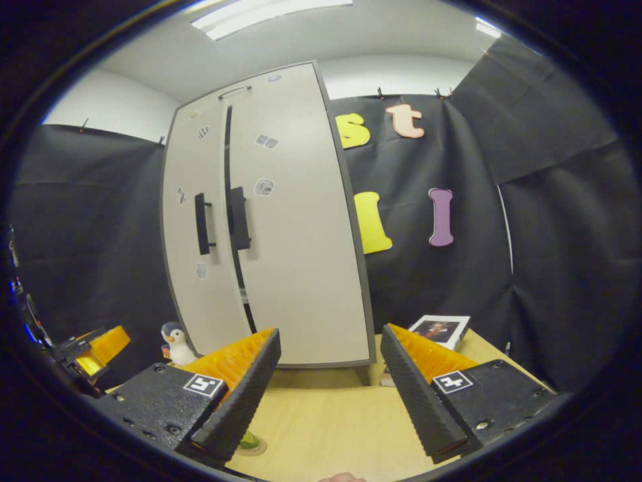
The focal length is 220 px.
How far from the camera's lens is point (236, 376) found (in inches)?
3.10

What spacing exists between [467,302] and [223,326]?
1.116 metres

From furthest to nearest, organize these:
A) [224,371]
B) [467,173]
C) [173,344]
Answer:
[467,173] > [173,344] > [224,371]

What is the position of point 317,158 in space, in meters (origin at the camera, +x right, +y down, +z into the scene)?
(-0.008, -0.200, 0.426)

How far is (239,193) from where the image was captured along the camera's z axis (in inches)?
17.79

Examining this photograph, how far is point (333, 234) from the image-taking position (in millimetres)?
430

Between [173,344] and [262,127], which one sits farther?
[173,344]

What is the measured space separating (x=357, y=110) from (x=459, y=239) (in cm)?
93.0

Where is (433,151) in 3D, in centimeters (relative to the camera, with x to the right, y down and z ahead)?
(54.5, -49.7, 85.8)

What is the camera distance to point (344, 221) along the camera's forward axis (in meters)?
0.427

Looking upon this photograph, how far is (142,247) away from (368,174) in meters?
1.280

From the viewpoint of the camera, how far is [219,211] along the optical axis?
1.529 feet

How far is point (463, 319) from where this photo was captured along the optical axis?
1.701 ft

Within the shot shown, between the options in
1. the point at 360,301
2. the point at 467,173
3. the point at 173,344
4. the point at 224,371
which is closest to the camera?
the point at 224,371

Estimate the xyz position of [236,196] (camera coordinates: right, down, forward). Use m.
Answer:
(-0.193, -0.116, 0.453)

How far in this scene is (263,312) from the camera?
1.496 feet

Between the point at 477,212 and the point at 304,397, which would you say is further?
the point at 477,212

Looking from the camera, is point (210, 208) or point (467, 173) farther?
point (467, 173)

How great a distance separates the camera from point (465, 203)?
2.764 ft

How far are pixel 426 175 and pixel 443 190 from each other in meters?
0.110

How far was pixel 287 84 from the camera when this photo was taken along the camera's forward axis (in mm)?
445

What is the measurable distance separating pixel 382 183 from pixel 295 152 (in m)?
0.582

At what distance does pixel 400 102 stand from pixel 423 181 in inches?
23.54
